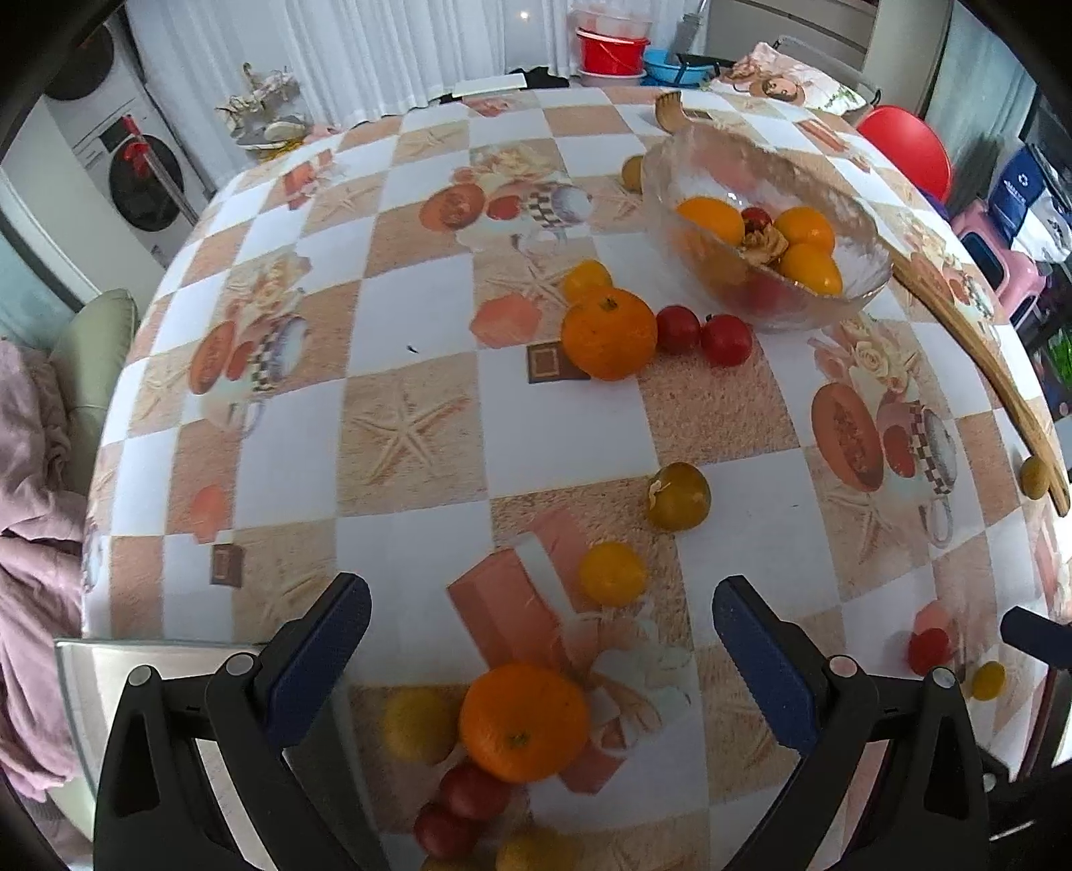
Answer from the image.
Of the yellow fruit at 612,573 and the orange at 523,721, the smaller one in real life is the yellow fruit.
The yellow fruit at 612,573 is the target; the vertical direction the orange at 523,721 needs to travel in the image is up.
